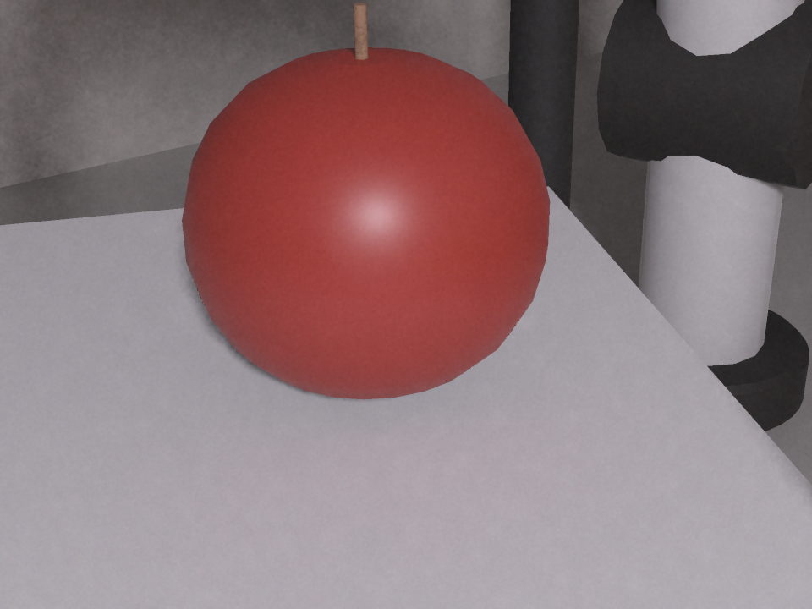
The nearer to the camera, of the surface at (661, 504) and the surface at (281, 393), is the surface at (661, 504).
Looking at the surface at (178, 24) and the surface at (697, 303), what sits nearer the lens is the surface at (697, 303).
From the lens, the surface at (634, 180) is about 103.9 centimetres away.
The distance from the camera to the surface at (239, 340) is 23.3 centimetres.
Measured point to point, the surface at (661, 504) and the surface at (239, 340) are 8.3 centimetres apart.
